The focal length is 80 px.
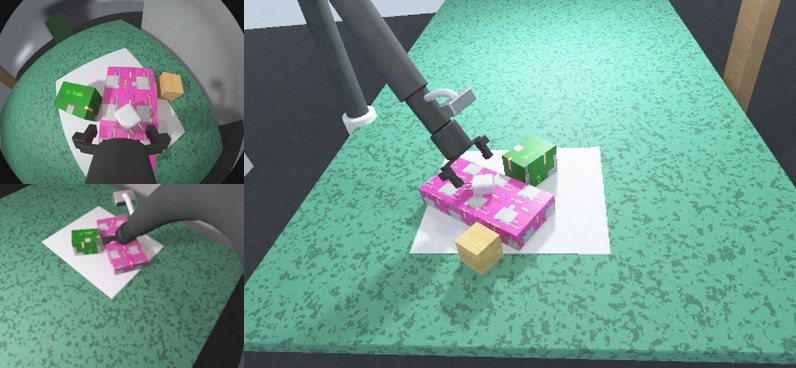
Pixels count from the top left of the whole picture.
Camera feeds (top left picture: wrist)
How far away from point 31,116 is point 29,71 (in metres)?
0.36

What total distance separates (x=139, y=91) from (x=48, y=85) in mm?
348

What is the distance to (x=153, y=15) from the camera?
1.335 ft

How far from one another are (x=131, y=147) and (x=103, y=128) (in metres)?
0.11

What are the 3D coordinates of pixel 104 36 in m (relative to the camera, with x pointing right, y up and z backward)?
(-0.089, 0.276, -0.351)

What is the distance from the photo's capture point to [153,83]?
19.1cm

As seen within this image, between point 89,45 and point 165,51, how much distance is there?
340 mm

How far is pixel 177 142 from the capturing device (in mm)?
165

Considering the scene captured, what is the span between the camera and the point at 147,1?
33.9 cm

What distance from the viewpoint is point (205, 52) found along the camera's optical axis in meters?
0.25

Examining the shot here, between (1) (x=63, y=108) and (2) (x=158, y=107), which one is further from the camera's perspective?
(2) (x=158, y=107)

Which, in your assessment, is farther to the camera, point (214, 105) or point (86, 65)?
point (214, 105)

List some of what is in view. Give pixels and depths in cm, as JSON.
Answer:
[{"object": "box", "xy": [133, 93], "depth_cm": 18.3}, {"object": "cube", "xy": [169, 86], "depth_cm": 17.2}, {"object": "charger", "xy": [128, 118], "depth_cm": 13.8}]

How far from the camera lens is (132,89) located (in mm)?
187

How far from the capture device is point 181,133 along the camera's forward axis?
17.4 cm

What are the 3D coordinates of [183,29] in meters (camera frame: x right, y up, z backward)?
(0.358, 0.368, -0.300)

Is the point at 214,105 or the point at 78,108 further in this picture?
the point at 214,105

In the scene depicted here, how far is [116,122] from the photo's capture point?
15.9 centimetres
